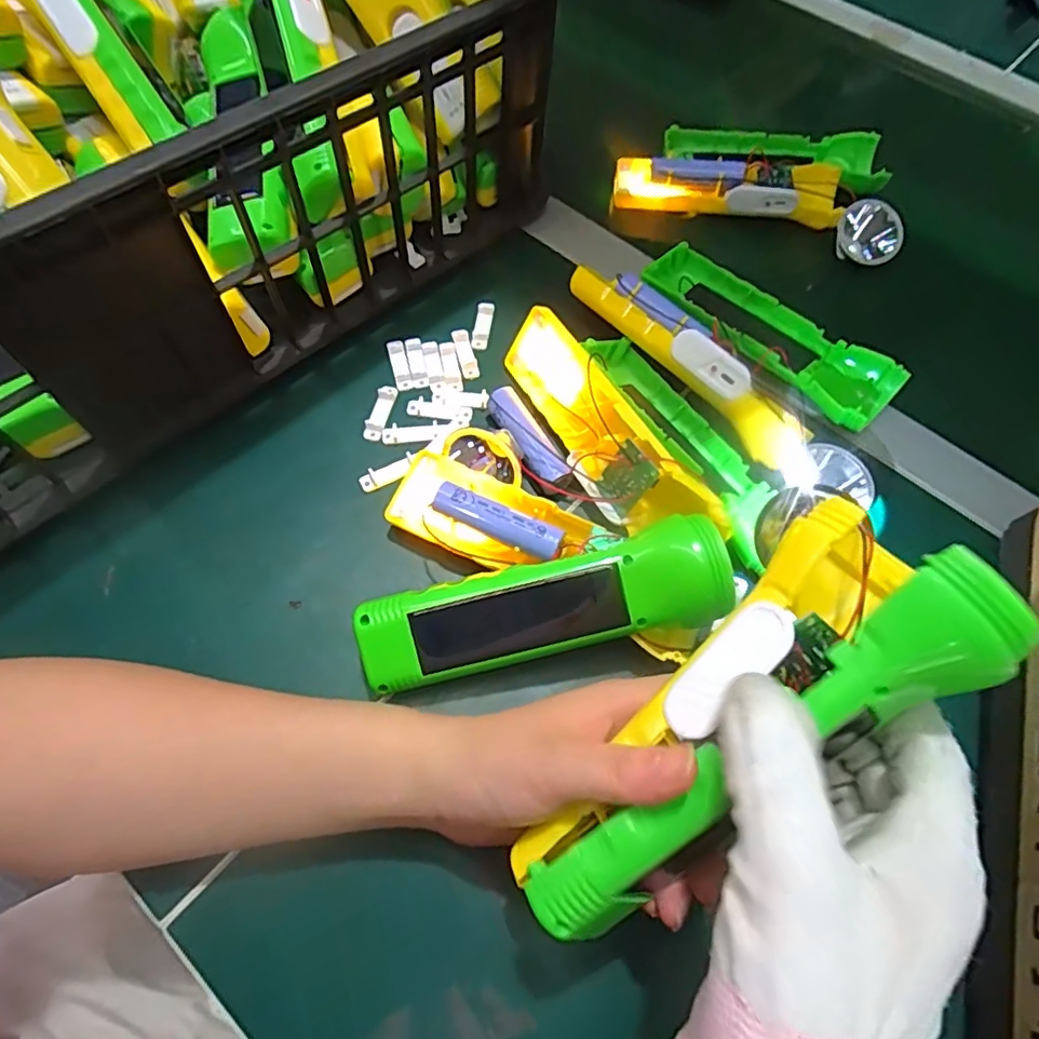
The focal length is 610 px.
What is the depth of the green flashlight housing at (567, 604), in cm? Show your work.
Edge pixels: (358, 655), (730, 562)
Real size ≈ 17.4 cm
Size in the image = √((730 - 358)² + (655 - 562)²) = 383 px
Depth = focal length · real size / size in the image = 610 · 17.4 / 383 = 27.7 cm
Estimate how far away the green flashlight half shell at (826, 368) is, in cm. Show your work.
Edge pixels: (666, 252), (886, 407)
Real size ≈ 16.5 cm
Size in the image = √((886 - 666)² + (407 - 252)²) = 269 px
Depth = focal length · real size / size in the image = 610 · 16.5 / 269 = 37.4 cm
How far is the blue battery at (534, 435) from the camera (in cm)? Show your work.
Edge pixels: (492, 391), (560, 481)
Real size ≈ 6.1 cm
Size in the image = √((560 - 492)² + (481 - 391)²) = 113 px
Depth = focal length · real size / size in the image = 610 · 6.1 / 113 = 32.9 cm
